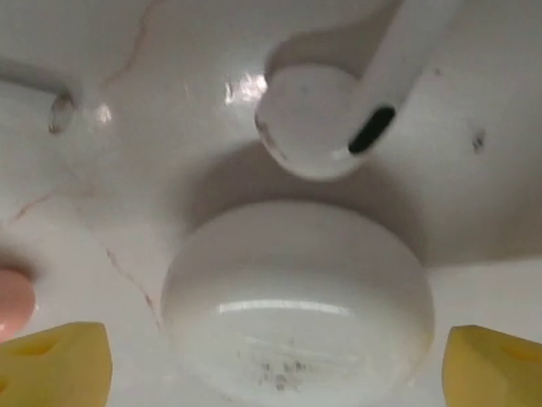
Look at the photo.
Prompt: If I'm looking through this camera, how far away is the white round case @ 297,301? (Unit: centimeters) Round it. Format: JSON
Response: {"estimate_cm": 8}

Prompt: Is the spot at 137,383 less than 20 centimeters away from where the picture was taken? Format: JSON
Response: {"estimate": true}

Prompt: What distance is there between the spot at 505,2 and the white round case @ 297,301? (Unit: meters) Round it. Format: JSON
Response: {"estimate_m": 0.05}

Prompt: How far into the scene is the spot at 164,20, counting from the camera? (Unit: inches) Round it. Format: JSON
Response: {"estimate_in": 3}

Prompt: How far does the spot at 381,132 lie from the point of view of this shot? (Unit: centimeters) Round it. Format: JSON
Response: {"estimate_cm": 6}

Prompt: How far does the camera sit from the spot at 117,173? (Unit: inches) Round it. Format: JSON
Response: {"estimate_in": 4}

